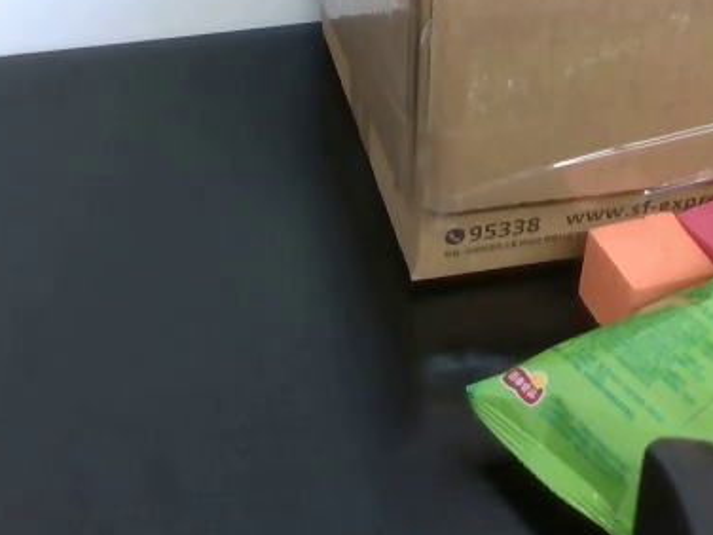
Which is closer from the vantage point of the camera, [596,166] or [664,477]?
[664,477]

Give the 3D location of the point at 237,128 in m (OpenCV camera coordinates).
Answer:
(-0.058, -0.069, 0.559)

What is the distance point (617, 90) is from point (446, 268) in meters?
0.10

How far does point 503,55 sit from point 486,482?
0.482 ft

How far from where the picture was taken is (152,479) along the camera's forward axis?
0.40m

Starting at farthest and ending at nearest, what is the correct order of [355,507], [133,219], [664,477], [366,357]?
[133,219] → [366,357] → [355,507] → [664,477]

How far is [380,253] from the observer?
490 mm

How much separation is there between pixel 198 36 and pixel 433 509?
331mm

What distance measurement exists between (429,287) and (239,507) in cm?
13.3

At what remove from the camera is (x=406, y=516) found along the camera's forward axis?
0.39 meters

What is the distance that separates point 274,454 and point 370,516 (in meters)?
0.04

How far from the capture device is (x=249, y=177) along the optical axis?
1.737 ft

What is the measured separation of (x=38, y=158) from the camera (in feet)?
1.77

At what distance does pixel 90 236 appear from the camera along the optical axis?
1.632ft

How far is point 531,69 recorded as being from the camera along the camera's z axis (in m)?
0.41

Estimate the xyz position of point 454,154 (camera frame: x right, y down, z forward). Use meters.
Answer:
(0.036, -0.042, 0.426)

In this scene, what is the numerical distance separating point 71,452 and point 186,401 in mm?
46

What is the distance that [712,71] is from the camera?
16.79 inches

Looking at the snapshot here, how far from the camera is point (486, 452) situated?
41.0 centimetres

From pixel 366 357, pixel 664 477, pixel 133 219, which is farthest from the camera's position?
pixel 133 219

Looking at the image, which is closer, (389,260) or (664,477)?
(664,477)

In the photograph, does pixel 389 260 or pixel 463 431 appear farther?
pixel 389 260

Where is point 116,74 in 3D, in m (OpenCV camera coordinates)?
(-0.126, -0.102, 0.594)
